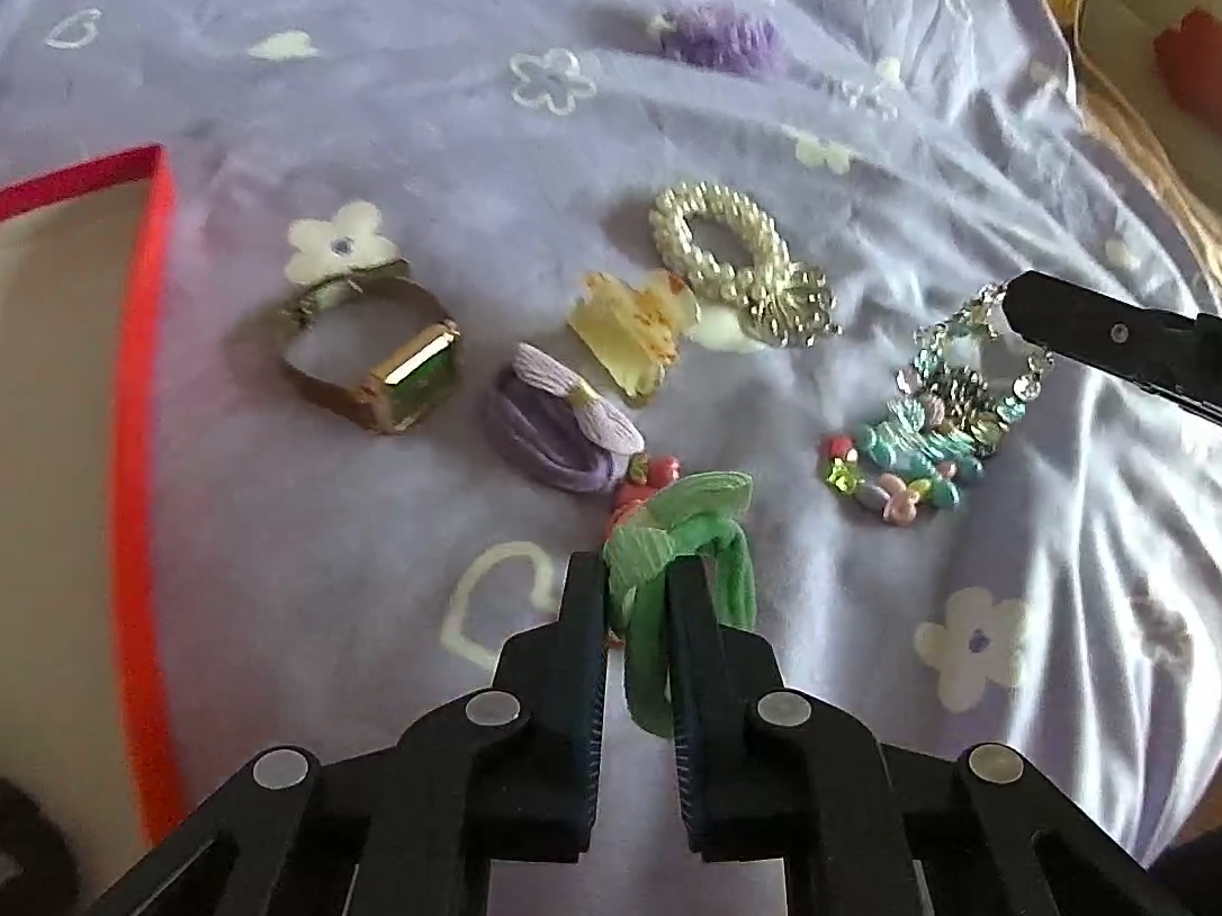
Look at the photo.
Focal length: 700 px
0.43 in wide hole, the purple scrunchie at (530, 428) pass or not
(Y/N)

N

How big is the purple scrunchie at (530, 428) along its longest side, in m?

approximately 0.047 m

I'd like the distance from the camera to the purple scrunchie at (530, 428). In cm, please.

approximately 20.2 cm

